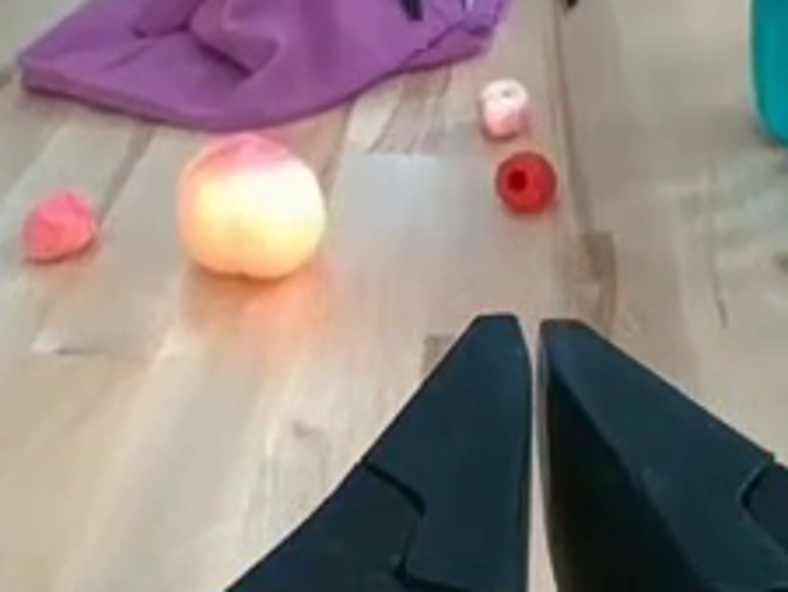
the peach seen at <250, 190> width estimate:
50 mm
